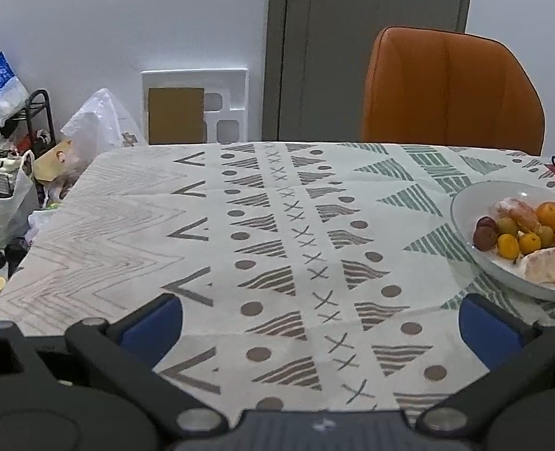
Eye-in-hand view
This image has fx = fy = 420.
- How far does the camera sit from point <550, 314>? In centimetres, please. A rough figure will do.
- 33 centimetres
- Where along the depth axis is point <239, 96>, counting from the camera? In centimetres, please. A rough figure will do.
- 174 centimetres
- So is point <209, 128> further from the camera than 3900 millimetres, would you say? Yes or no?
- no
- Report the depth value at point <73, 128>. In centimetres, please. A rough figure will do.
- 153 centimetres
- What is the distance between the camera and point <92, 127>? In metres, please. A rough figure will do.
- 1.53 metres
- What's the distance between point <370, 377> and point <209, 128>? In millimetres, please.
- 1636 millimetres
